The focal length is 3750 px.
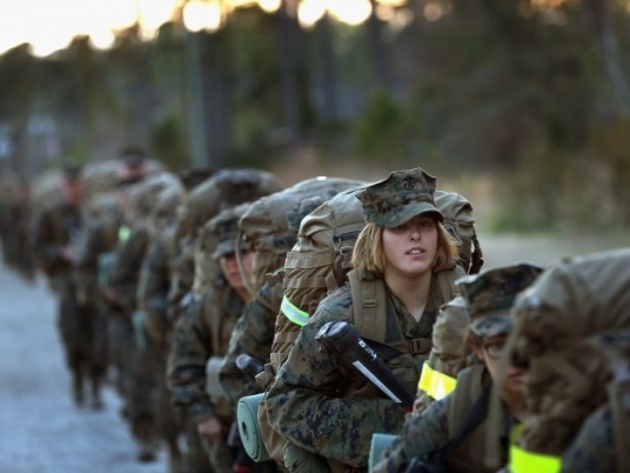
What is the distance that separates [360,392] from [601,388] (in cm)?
438

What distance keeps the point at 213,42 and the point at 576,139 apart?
10163 mm

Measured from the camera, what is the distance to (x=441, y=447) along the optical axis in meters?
10.2

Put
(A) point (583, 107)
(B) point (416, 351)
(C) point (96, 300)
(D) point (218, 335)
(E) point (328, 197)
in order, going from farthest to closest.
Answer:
(A) point (583, 107) > (C) point (96, 300) > (D) point (218, 335) > (E) point (328, 197) > (B) point (416, 351)

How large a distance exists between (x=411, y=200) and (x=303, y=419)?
1.02m

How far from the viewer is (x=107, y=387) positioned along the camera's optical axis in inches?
1487

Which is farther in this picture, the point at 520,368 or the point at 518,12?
the point at 518,12

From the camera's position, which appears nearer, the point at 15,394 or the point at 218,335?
the point at 218,335

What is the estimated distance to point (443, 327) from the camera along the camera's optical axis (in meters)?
10.8

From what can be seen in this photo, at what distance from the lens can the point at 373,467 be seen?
11318 millimetres

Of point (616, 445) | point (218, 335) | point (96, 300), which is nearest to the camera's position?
point (616, 445)

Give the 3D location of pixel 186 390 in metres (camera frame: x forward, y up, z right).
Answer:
(18.96, -0.78, -0.65)

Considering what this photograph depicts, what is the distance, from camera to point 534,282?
964cm

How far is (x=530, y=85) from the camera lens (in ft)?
258

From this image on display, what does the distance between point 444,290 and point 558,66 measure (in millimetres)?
64561

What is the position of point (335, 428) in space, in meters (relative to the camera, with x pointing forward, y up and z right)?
(12.90, -0.66, 0.07)

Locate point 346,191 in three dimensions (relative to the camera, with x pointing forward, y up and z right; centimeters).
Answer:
(1436, 17, 12)

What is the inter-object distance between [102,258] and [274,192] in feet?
37.3

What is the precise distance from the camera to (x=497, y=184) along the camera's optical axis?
207ft

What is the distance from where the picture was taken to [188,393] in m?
18.9

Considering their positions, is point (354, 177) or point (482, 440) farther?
point (354, 177)

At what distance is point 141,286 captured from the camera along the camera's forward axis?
2451cm

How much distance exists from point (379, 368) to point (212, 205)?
8.84 m
